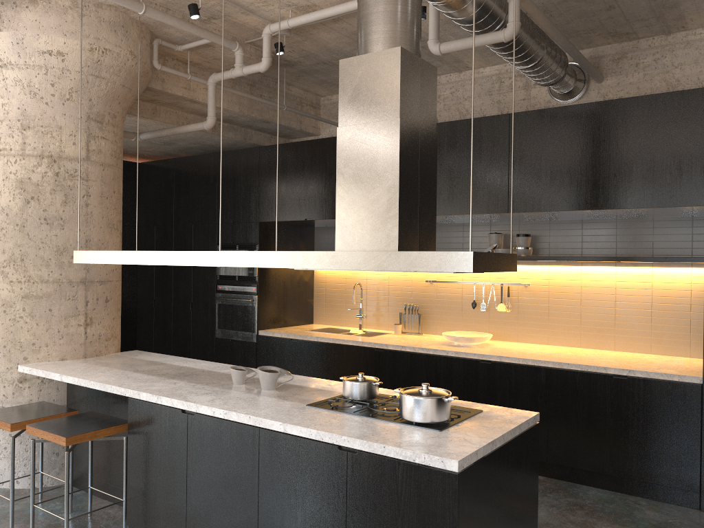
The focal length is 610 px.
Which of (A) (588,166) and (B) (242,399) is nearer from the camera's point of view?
(B) (242,399)

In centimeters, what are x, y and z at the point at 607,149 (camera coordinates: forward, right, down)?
(472, 198, -89)

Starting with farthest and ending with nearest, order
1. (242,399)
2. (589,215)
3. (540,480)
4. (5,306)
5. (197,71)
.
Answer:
(197,71), (589,215), (540,480), (5,306), (242,399)

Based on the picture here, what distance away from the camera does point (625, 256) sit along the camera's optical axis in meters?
5.21

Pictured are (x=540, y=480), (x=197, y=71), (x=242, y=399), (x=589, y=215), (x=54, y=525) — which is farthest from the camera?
(x=197, y=71)

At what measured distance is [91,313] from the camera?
4822mm

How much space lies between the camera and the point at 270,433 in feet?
9.89

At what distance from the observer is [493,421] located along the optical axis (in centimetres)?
305

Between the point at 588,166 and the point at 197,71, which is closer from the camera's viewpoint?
the point at 588,166

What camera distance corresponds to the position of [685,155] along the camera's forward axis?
14.5ft

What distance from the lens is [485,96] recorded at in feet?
21.0

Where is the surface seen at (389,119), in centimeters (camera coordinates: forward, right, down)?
(297, 18, -70)

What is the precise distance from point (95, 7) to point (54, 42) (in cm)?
42

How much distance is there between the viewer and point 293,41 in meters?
5.72

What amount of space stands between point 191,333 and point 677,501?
5.38 metres

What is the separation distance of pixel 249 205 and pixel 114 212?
6.76ft

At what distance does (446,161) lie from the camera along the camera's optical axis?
5.51 metres

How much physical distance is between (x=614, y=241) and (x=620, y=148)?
4.07 feet

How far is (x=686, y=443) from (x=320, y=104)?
5.41 m

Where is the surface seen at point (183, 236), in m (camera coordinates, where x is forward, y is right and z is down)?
(7.58, -2.09, -0.35)

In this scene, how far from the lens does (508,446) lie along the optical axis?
2882 millimetres

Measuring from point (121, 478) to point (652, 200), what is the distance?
4.34 metres
